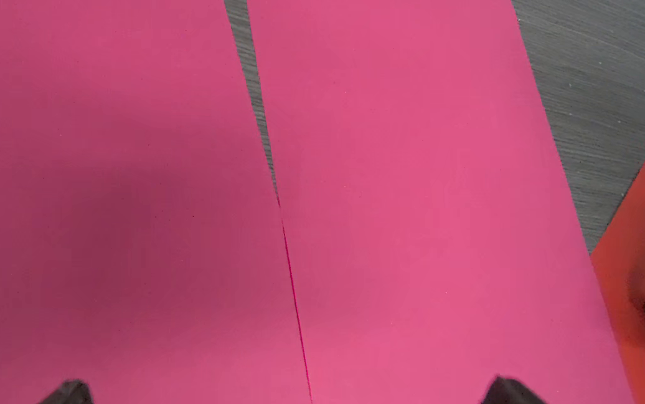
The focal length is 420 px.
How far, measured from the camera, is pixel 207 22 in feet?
0.652

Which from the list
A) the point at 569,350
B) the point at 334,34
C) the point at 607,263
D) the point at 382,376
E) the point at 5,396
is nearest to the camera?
the point at 5,396

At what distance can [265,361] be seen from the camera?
183mm

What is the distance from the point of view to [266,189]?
19.7 centimetres

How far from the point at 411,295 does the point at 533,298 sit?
0.286 ft

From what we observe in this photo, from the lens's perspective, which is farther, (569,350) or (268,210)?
(569,350)

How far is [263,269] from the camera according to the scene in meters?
0.190

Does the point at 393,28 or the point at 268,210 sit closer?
the point at 268,210

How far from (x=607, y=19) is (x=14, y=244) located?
45.6 centimetres

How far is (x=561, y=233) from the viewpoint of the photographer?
28.8 centimetres

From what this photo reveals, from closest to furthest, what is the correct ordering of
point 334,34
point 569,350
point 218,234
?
point 218,234, point 334,34, point 569,350

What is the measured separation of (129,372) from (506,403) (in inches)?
5.09

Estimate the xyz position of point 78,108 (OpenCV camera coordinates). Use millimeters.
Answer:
(-103, -37, 163)

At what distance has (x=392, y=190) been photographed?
0.761ft

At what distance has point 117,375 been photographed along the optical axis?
0.155m

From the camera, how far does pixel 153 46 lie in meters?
0.183

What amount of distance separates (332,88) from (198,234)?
0.104 meters

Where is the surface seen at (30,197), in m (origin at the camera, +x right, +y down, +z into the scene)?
(-0.113, -0.002, 0.150)

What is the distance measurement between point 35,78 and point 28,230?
5.9 cm

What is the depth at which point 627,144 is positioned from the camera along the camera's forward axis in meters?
0.346

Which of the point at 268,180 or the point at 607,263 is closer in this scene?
the point at 268,180

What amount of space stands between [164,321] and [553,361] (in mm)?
220

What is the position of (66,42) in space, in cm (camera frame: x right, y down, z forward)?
(-11.1, -6.5, 16.6)
